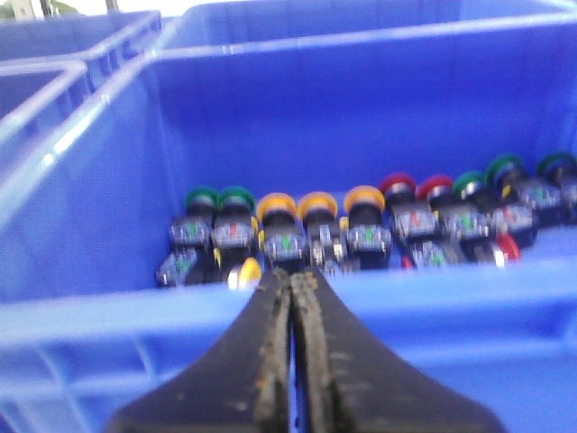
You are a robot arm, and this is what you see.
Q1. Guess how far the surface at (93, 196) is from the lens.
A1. ~26.1 centimetres

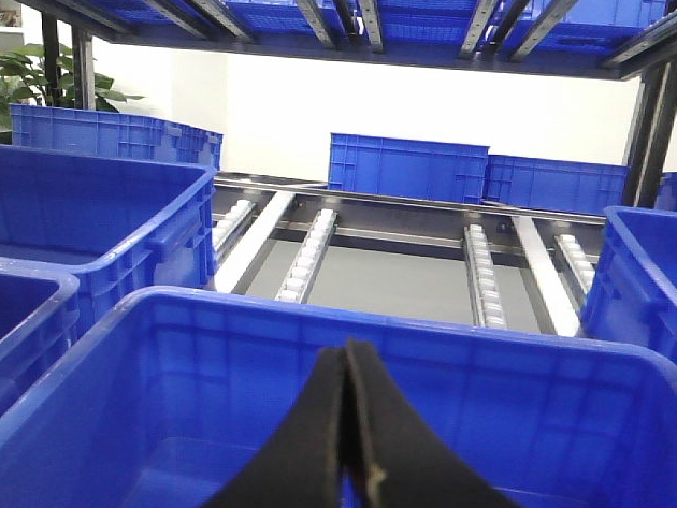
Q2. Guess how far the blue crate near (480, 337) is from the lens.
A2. ~40.4 centimetres

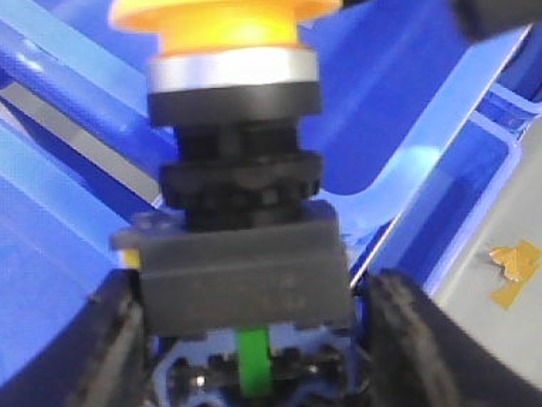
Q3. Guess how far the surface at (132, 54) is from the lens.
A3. ~48.3 centimetres

